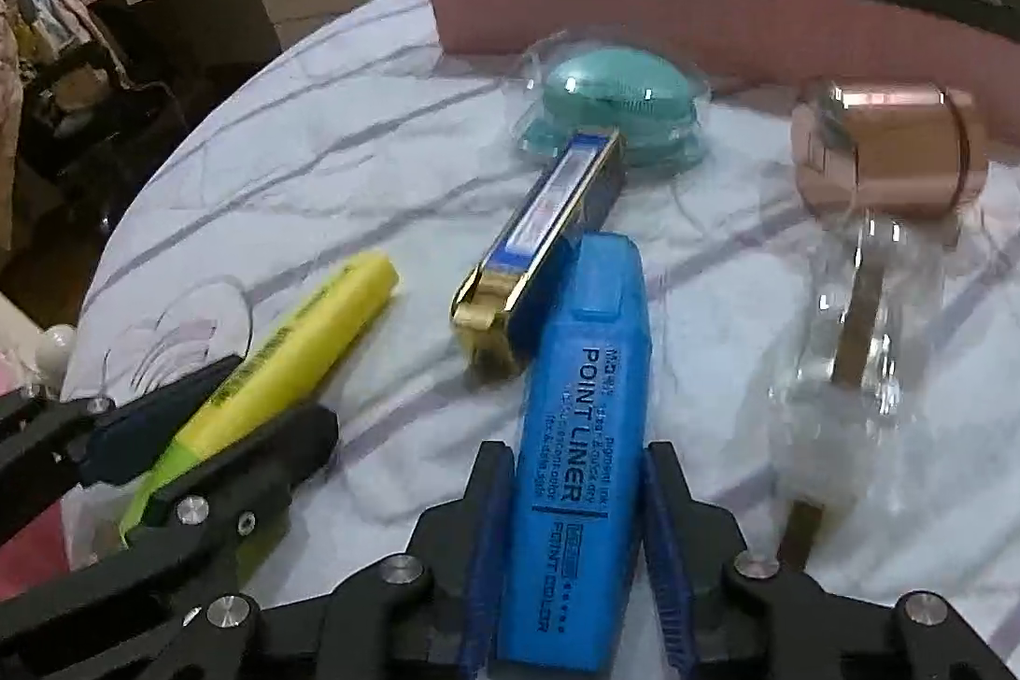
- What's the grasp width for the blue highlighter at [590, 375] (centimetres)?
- approximately 2.3 cm
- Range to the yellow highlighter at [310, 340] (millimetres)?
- approximately 130 mm
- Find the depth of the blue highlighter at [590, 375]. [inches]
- approximately 4.6 in
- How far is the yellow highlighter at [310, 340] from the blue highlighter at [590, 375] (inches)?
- approximately 2.7 in
